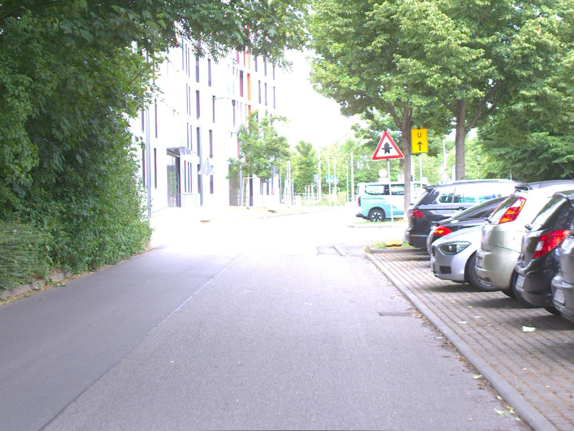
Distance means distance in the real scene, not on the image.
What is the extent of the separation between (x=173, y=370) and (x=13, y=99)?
7666 mm

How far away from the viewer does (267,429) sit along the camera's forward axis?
26.1 feet

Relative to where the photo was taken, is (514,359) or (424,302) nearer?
(514,359)

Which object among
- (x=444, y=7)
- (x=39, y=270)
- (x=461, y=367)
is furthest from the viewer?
(x=444, y=7)

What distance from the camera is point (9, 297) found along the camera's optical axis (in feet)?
55.0

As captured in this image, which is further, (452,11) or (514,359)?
(452,11)

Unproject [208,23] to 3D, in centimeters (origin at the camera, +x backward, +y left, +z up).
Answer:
(-1856, 118, 287)

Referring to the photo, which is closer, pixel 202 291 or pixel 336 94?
pixel 202 291

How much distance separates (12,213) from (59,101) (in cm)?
214

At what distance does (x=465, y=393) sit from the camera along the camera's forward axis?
945 centimetres

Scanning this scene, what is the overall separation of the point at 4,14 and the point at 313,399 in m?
12.4

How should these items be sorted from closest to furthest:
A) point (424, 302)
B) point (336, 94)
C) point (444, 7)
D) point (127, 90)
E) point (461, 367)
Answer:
point (461, 367) → point (424, 302) → point (127, 90) → point (444, 7) → point (336, 94)

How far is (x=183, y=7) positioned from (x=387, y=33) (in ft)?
45.9

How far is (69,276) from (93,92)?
3876 millimetres

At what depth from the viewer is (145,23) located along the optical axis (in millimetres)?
17055

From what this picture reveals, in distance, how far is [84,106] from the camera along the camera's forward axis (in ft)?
66.6

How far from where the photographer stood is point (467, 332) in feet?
42.8

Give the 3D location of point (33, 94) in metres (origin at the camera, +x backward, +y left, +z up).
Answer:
(-16.27, 3.35, 1.59)

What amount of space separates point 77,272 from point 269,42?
17.0ft

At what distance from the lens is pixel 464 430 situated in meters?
7.92

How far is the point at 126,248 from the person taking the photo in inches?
980

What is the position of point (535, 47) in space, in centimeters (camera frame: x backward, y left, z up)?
(-2873, -581, 391)

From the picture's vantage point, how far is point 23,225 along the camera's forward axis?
18108 millimetres
